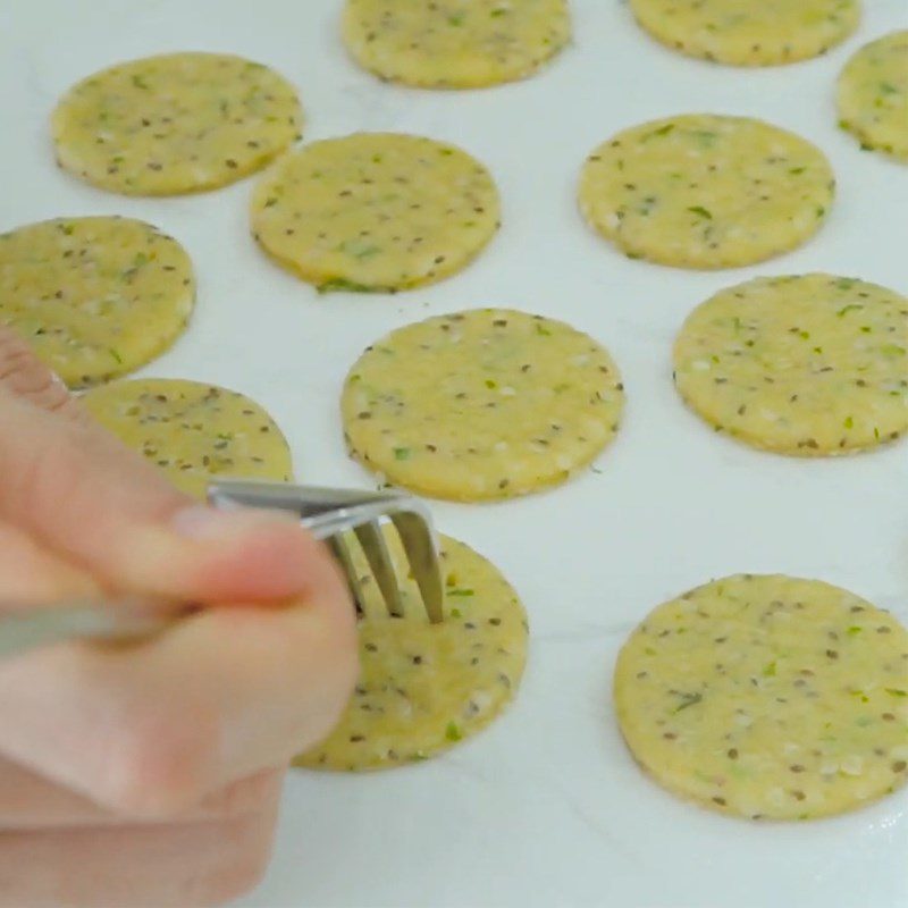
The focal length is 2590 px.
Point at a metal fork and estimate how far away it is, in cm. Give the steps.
Pixel: (362, 526)
Edges: (215, 482), (439, 573)
Apparent span = √((439 − 215)² + (573 − 482)²) = 242 px
Physical span ≈ 4.1 cm
Depth = focal length × physical span ÷ apparent span = 2590 × 4.1 ÷ 242 = 43.9 cm
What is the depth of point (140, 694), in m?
0.347
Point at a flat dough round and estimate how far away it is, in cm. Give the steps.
Pixel: (481, 404)
Edges: (343, 415), (622, 393)
Apparent span = √((622 − 343)² + (415 − 393)²) = 280 px
Physical span ≈ 5.7 cm
Depth = focal length × physical span ÷ apparent span = 2590 × 5.7 ÷ 280 = 52.7 cm
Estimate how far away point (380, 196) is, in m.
0.586
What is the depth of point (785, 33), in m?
0.631
